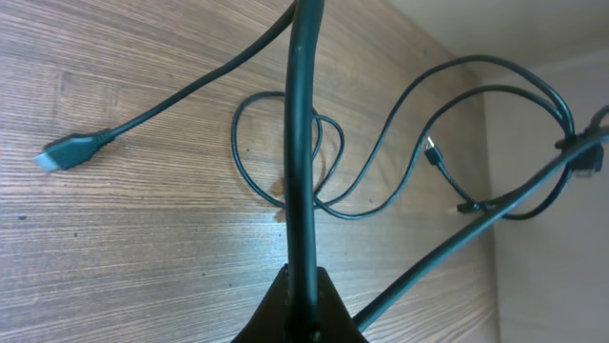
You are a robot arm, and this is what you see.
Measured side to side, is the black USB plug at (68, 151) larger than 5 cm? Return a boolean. false
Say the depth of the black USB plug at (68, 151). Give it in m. 0.226 m
